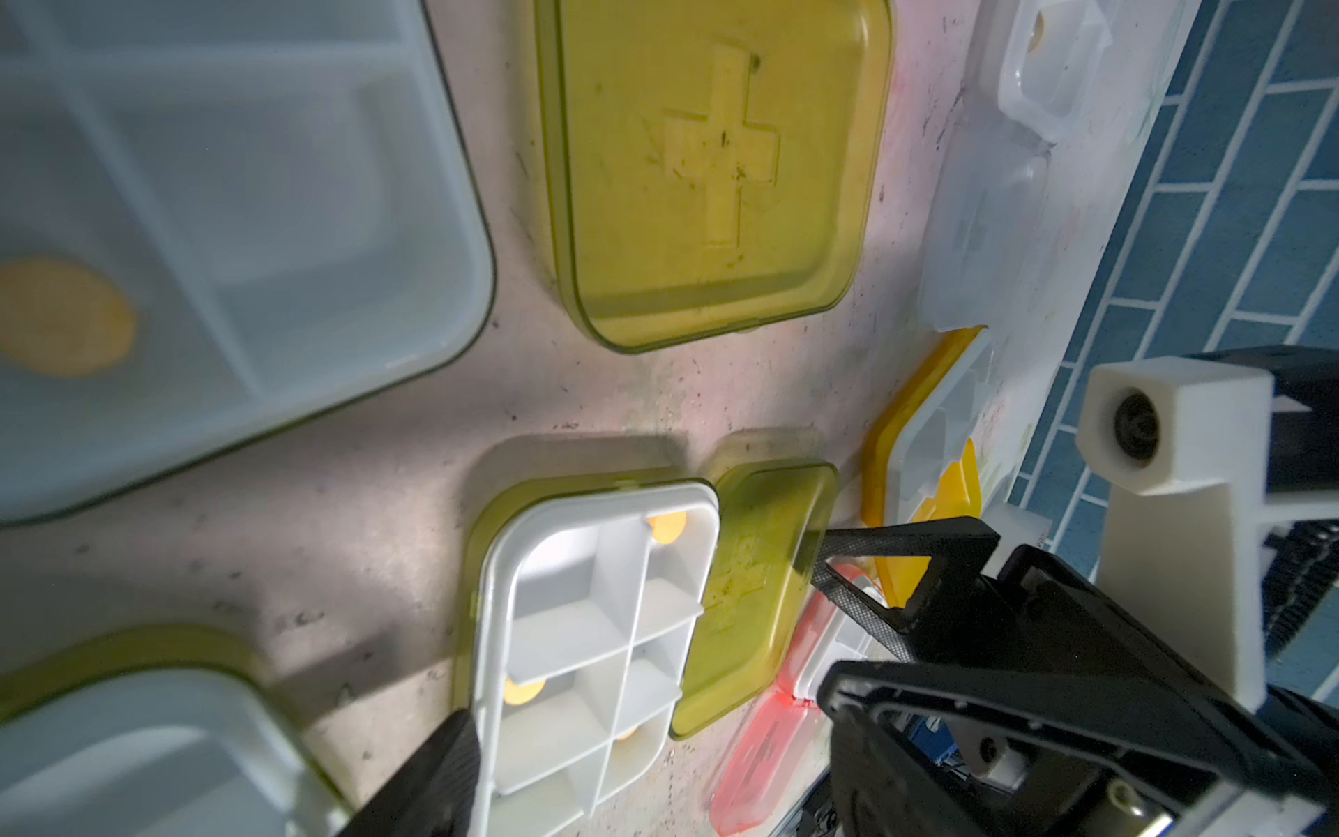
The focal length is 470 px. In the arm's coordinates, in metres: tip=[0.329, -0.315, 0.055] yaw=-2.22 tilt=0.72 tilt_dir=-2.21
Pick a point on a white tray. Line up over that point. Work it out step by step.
White tray: at (593, 637)
Going straight down, the gripper lands at: (592, 645)
Error right in the image ≈ 0.001 m
Error up in the image ≈ 0.000 m
Image right, in the arm's axes = (cos(yaw), sin(yaw)) = (cos(-2.22), sin(-2.22)) = (-0.605, -0.797)
Image up, in the arm's axes = (-sin(yaw), cos(yaw)) = (0.797, -0.605)
Move = error right × image right + error up × image up = 0.001 × (-0.605, -0.797) + 0.000 × (0.797, -0.605) = (-0.001, -0.001) m
Target = tip + move = (0.329, -0.315) + (-0.001, -0.001) = (0.328, -0.316) m
Length of the move = √((-0.001)² + (-0.001)²) = 0.001 m
Lined up to begin with (within 0.02 m)? 0.001 < 0.02, so yes
